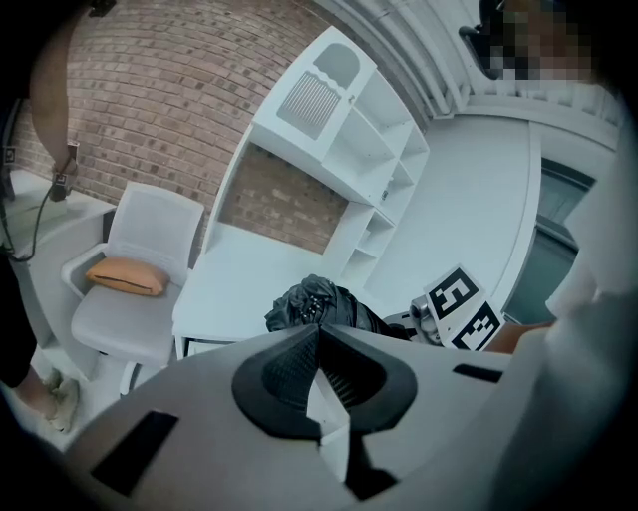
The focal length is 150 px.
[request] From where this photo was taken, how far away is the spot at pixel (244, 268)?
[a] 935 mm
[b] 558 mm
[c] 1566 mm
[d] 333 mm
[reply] b
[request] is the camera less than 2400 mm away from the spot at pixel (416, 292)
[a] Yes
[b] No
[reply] a
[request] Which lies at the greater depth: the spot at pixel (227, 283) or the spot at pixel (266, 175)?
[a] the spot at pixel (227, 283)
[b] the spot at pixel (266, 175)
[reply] b
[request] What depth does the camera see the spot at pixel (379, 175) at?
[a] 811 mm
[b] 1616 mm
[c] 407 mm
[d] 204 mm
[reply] a
